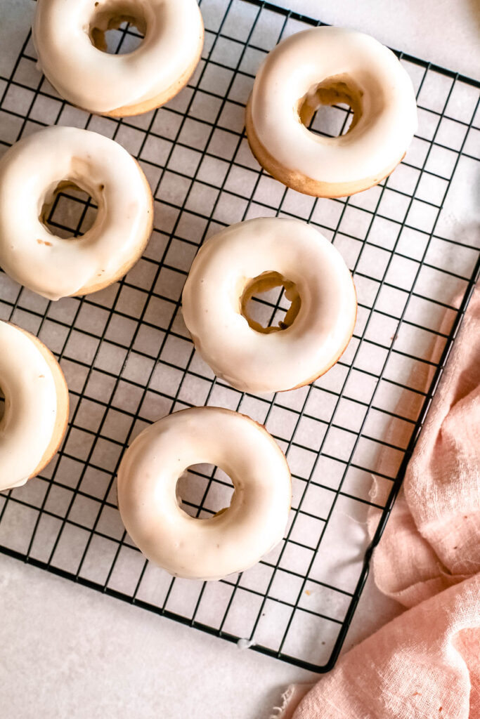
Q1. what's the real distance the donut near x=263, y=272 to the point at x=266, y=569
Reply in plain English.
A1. Straight-line distance, the donut near x=263, y=272 to the point at x=266, y=569: 5.6in.

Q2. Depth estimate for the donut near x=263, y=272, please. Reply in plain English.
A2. The estimated depth of the donut near x=263, y=272 from the camera is 17.9in.

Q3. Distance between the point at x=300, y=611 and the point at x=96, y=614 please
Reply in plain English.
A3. In the real scene, the point at x=300, y=611 and the point at x=96, y=614 are separated by 3.8in, point to point.

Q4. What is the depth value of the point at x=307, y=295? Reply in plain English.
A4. The depth of the point at x=307, y=295 is 17.7in.

